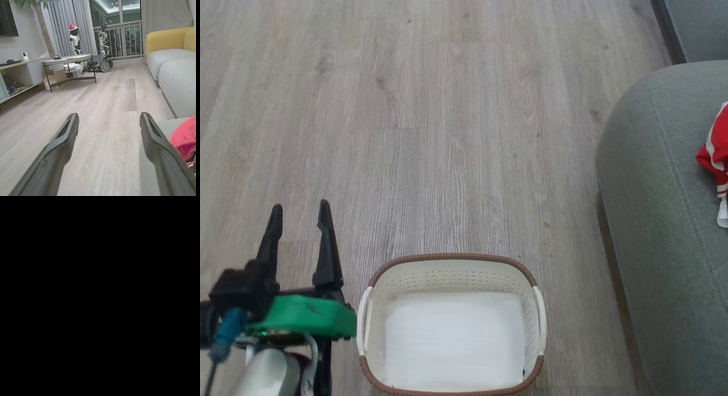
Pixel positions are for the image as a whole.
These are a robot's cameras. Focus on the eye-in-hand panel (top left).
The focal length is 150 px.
From the viewpoint of this photo, the surface at (x=35, y=48) is 293 centimetres away.
The front-to-back separation from the surface at (x=110, y=106) back to the surface at (x=102, y=22) is 234 centimetres.
Relative to the camera, the surface at (x=90, y=71) sits at a depth of 352 centimetres.
